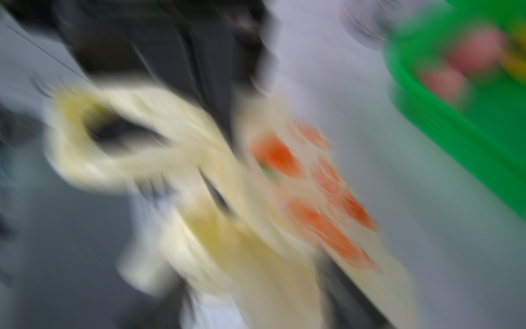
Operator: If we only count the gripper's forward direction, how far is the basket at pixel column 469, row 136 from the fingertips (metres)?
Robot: roughly 0.144 meters
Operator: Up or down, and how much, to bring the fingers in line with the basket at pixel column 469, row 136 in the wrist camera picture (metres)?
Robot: up: 0.019 meters
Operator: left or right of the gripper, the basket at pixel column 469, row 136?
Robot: right
